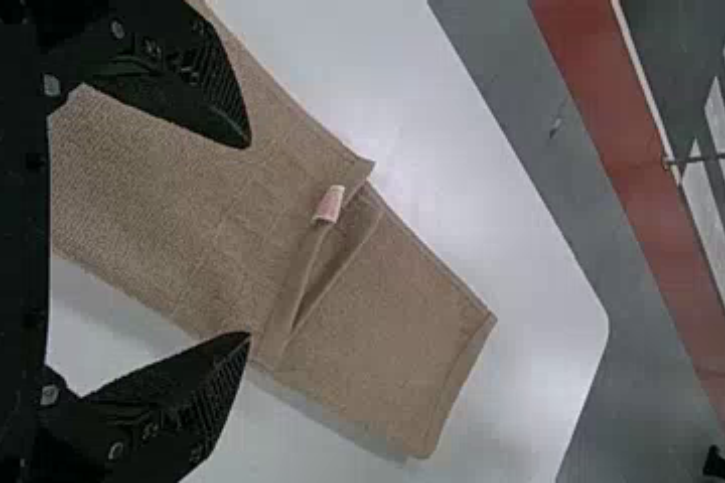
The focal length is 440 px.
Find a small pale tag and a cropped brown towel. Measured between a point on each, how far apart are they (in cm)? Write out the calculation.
Small pale tag: pixel (327, 214), depth: about 31.7 cm
Cropped brown towel: pixel (184, 224), depth: about 27.1 cm
Gap across the image: about 8.1 cm
Depth gap = 31.7 - 27.1 = 4.6 cm
Total distance = sqrt(gap across the image^2 + depth gap^2) = sqrt(8.1^2 + 4.6^2) = 9.3 cm
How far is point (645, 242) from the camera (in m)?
2.811
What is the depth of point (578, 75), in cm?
228.6
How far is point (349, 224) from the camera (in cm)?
35.0
